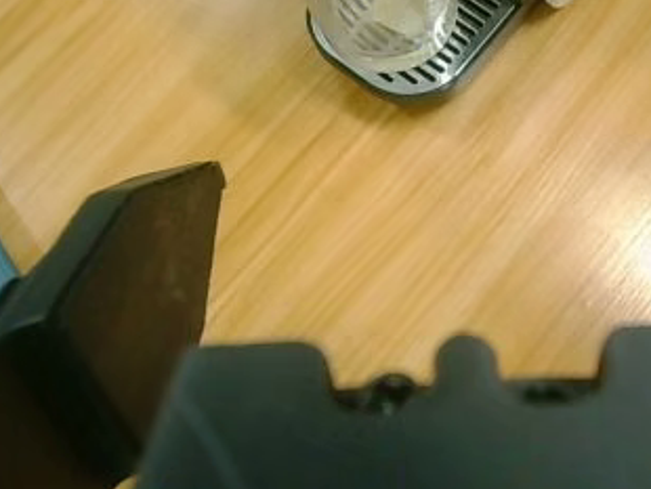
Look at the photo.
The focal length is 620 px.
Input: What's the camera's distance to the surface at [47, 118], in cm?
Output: I'd estimate 33.6 cm.
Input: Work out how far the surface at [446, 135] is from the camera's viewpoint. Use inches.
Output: The camera is 11.6 in from the surface at [446, 135].
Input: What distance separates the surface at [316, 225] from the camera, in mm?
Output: The surface at [316, 225] sits about 297 mm away.
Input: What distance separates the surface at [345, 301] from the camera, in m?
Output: That's 0.286 m.
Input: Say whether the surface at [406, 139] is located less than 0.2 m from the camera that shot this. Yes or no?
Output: No
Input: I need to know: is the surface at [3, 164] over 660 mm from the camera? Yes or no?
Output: No
